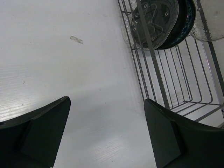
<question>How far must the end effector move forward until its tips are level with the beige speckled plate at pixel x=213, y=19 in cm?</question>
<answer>31.0 cm</answer>
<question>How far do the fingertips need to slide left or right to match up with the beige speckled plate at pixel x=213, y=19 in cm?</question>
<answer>right by 29.2 cm</answer>
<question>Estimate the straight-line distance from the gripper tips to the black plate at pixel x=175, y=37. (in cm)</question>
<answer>27.2 cm</answer>
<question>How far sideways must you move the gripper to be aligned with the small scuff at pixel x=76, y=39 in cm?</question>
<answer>left by 8.0 cm</answer>
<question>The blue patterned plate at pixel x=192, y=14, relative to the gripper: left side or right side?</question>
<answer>right</answer>
